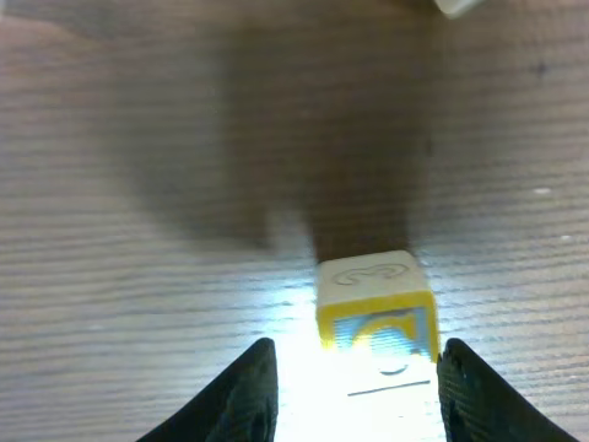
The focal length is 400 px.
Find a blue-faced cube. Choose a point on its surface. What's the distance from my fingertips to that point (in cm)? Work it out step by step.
Where the fingertips would meet: at (351, 362), depth ≈ 9.5 cm
Blue-faced cube: at (374, 296), depth ≈ 9.5 cm
Forward = object depth - fingertip depth = 9.5 - 9.5 = 0.0 cm
Right of the fingertips ≈ 0.6 cm
Down from the fingertips ≈ -1.6 cm
Straight-line distance = √(forward² + right² + down²) = √(0.0² + 0.6² + (-1.6)²) = 1.7 cm
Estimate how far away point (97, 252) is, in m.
0.118
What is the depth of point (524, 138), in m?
0.117
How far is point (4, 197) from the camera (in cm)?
11.3
